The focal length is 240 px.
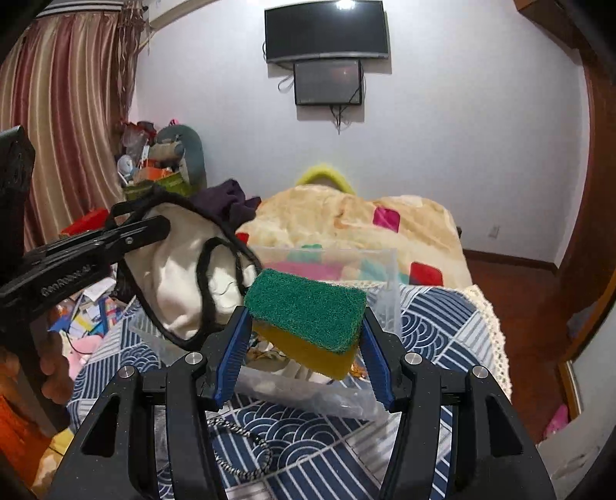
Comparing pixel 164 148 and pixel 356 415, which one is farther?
pixel 164 148

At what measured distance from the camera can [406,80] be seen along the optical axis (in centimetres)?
100.6

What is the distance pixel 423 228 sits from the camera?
658mm

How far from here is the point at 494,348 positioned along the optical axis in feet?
0.597

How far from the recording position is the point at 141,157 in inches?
54.46

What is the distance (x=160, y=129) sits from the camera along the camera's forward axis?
5.049 feet

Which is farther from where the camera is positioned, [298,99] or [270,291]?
[298,99]

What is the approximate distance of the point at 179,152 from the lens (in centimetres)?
143.5

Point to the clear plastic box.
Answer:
(385, 277)

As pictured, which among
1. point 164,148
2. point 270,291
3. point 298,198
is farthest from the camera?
point 164,148

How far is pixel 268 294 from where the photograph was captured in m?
0.119

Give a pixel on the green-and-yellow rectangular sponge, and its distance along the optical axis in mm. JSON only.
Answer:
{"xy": [308, 307], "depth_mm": 111}

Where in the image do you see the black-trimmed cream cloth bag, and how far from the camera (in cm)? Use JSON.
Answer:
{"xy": [185, 265], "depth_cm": 17.1}

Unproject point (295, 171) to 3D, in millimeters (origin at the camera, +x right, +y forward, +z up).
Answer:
(-36, 1516, 562)

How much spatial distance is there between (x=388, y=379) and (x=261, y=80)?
166.8 centimetres

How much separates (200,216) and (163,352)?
0.138 meters

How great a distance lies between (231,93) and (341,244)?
4.646ft

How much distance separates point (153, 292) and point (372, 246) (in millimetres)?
520

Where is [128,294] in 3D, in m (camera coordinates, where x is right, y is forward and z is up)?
(-0.537, 0.592, -0.120)

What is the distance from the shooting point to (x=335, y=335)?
99 millimetres
